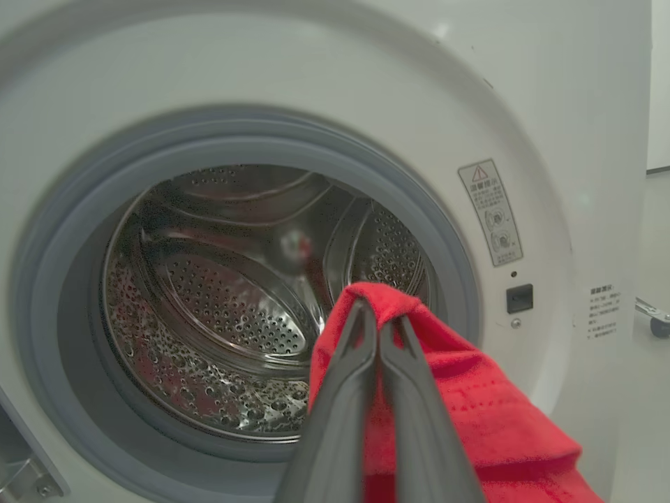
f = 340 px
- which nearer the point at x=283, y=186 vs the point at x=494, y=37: The point at x=494, y=37
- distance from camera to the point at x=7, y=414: 25 cm
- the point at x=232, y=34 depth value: 18 cm
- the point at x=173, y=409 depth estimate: 35 cm
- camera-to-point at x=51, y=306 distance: 23 cm
